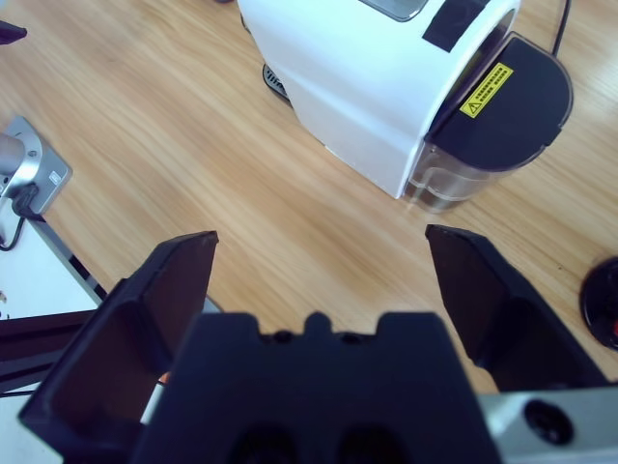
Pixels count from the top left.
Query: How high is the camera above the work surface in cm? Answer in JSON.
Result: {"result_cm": 38.0}
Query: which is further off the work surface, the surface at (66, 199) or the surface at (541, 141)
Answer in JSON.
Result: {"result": "surface at (541, 141)"}
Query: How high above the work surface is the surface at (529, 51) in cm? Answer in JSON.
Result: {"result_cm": 16.7}
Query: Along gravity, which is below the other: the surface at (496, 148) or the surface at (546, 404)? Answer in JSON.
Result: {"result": "surface at (496, 148)"}
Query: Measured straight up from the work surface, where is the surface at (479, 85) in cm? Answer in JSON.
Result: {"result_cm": 16.7}
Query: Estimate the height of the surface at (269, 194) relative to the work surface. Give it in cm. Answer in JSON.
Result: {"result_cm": 0.0}
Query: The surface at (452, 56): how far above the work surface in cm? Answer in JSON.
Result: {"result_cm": 21.5}
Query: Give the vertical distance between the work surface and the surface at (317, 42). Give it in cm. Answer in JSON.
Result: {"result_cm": 18.9}
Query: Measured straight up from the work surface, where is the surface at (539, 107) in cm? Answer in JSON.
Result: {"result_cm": 16.7}
